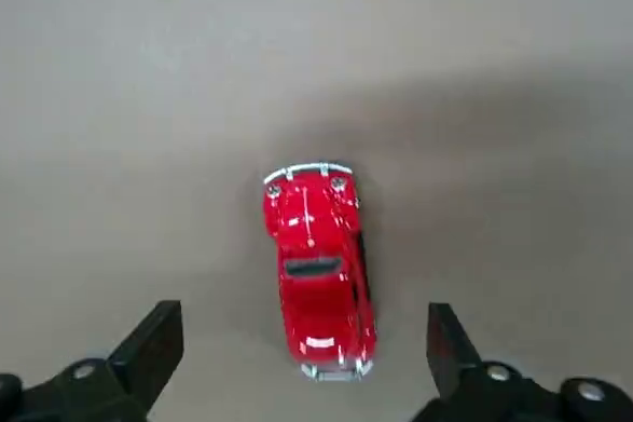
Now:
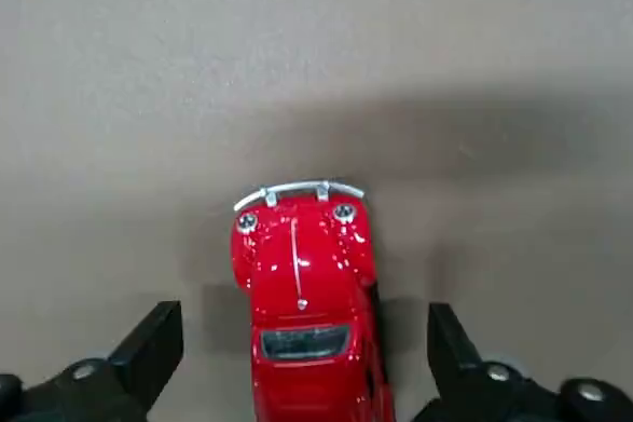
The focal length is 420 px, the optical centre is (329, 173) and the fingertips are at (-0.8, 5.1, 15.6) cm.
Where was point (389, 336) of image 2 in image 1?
[374, 264]
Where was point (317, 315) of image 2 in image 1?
[320, 251]
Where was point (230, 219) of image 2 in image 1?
[261, 188]
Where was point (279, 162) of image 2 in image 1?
[298, 137]
